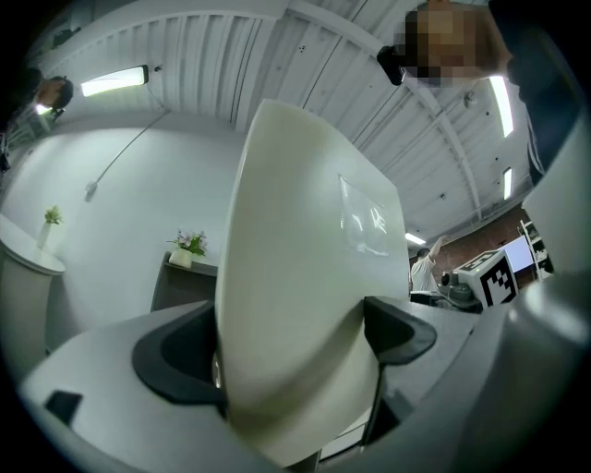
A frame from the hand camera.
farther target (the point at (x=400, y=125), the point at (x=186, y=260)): the point at (x=400, y=125)
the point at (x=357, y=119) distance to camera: 133.7 cm
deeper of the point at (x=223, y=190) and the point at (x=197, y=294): the point at (x=223, y=190)
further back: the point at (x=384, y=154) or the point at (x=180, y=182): the point at (x=384, y=154)
